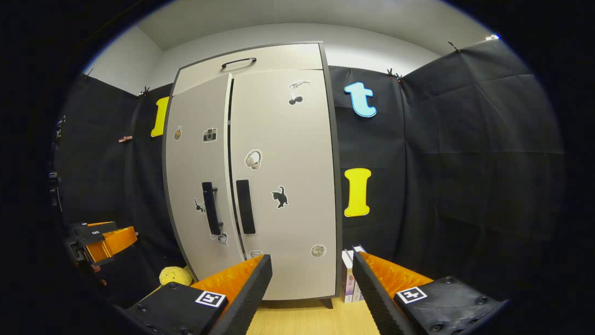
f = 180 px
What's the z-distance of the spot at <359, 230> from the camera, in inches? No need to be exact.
Roughly 40 in from the viewpoint.
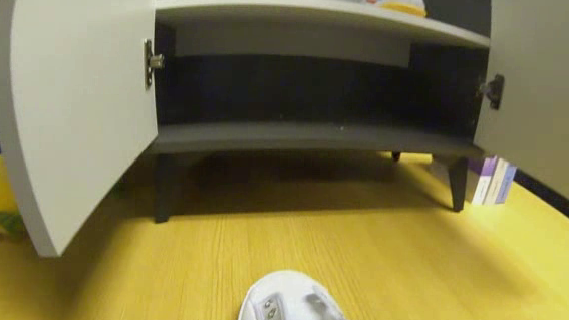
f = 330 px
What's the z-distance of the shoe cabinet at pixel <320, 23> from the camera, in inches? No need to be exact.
Roughly 18 in from the viewpoint.
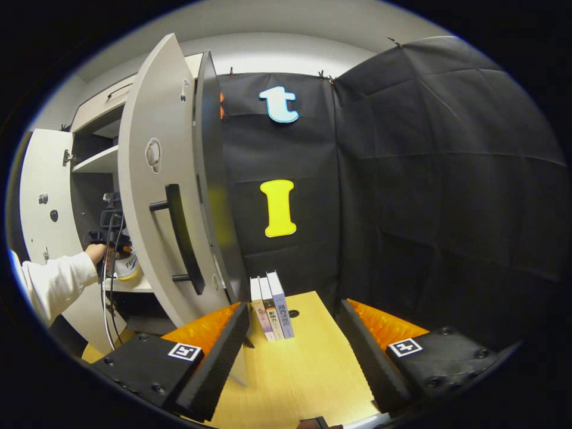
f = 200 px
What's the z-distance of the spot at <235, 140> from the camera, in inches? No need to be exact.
Roughly 36 in from the viewpoint.
